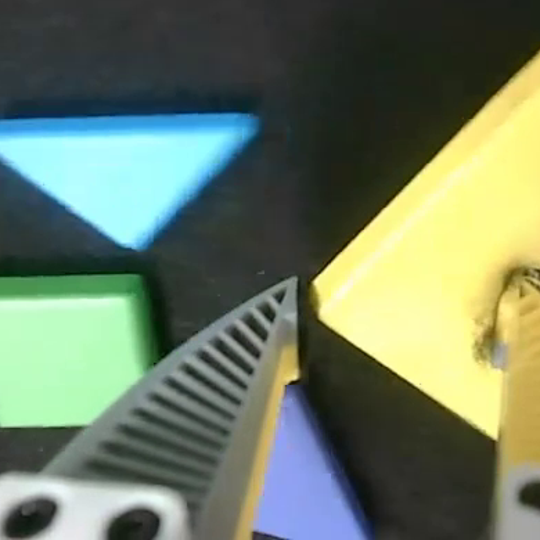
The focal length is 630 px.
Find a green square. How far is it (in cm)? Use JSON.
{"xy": [58, 345], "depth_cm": 12.2}
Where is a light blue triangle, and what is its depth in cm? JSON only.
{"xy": [123, 172], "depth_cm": 11.3}
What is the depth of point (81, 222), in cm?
12.1
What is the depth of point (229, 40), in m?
0.10
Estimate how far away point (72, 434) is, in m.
0.14
